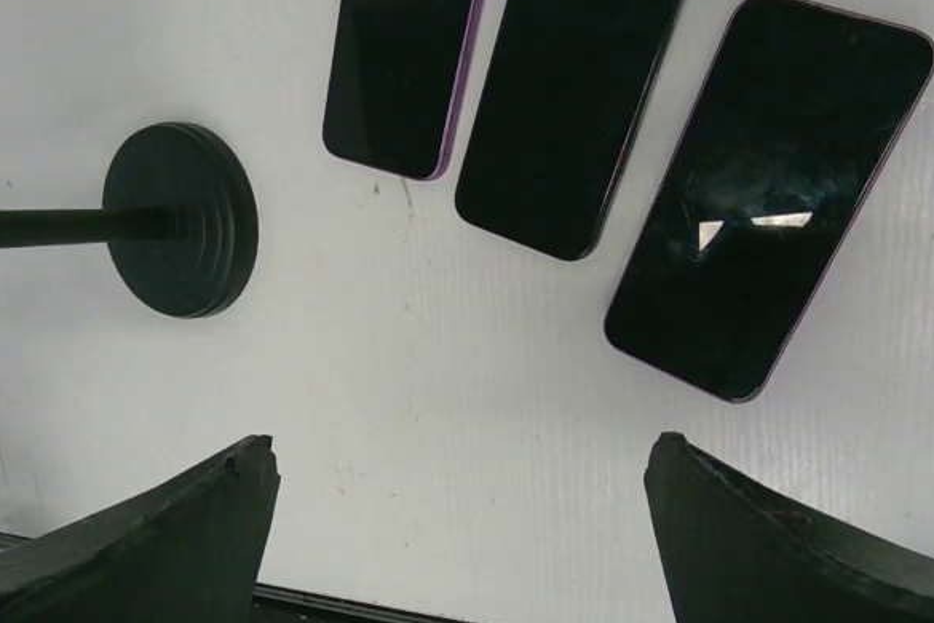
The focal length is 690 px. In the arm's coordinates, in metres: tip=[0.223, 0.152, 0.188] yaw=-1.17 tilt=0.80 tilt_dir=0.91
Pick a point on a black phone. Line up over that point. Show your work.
Black phone: pixel (406, 13)
Going straight down, the gripper lands at: (643, 336)
Offset right in the picture ≈ -0.114 m
Offset up in the picture ≈ 0.142 m
Picture right, in the arm's axes = (cos(yaw), sin(yaw)) = (cos(-1.17), sin(-1.17)) = (0.390, -0.921)
Picture up, in the arm's axes = (-sin(yaw), cos(yaw)) = (0.921, 0.390)
Move = offset right * picture right + offset up * picture up = -0.114 * (0.390, -0.921) + 0.142 * (0.921, 0.390) = (0.086, 0.160) m
Target = tip + move = (0.223, 0.152) + (0.086, 0.160) = (0.309, 0.312) m
Distance to move = sqrt(0.086^2 + 0.160^2) = 0.182 m
Already lined up (within 0.02 m)? 0.182 >= 0.02, so no
